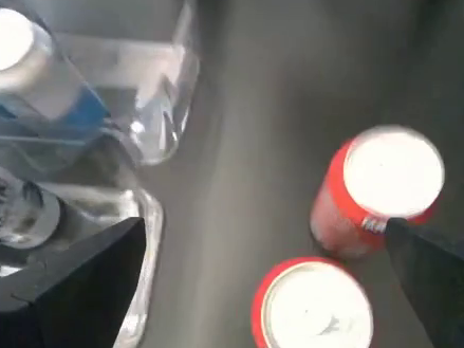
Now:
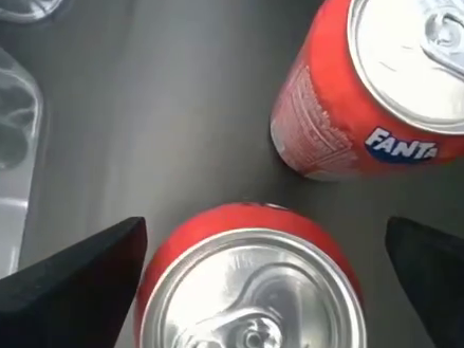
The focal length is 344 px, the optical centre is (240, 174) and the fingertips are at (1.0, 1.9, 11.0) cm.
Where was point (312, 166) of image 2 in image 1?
[339, 245]
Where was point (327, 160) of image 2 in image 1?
[346, 239]
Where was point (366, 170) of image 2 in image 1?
[368, 242]
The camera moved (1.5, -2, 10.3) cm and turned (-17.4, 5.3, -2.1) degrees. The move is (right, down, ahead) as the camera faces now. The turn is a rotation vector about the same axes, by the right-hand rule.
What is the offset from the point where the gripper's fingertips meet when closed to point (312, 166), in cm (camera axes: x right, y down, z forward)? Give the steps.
Match in image 1: (339, 245)
Lens distortion: small
With the camera's turn undone = (339, 245) rotated by (17.4, -5.3, 2.1) degrees = (303, 142)
Parallax in y = 142 − 166 = -24 px
Pixels from centre = 142 − 174 = -32 px
Depth = (focal length × move down − pixels from centre × move ahead) ÷ parallax = (344 × (-2) − (-32) × 10.3) ÷ (-24) = (-688 − (-329.6)) ÷ (-24) = -358.4 ÷ (-24) = 14.9 cm
Right of the camera = (x − centre x) × depth ÷ focal length = (312 − 240) × 14.9 ÷ 344 = 3.1 cm
Down from the camera = (y − centre y) × depth ÷ focal length = (166 − 174) × 14.9 ÷ 344 = -0.3 cm
Offset = (right, down, depth) − fingertips = (3.1, -0.3, 14.9) − (1.0, 1.9, 11.0) = (2.1, -2.2, 3.9) cm
Between the fingers? no
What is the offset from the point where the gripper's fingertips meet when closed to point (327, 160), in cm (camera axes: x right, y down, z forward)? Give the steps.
Match in image 1: (346, 239)
Lens distortion: small, but the parallax is too slight for a reliable depth
Depth by eye ≈ 13.2 cm
Right of the camera = (x − centre x) × depth ÷ focal length = (327 − 240) × 13.2 ÷ 344 = 3.3 cm
Down from the camera = (y − centre y) × depth ÷ focal length = (160 − 174) × 13.2 ÷ 344 = -0.5 cm
Offset = (right, down, depth) − fingertips = (3.3, -0.5, 13.2) − (1.0, 1.9, 11.0) = (2.3, -2.4, 2.2) cm
Between the fingers? no
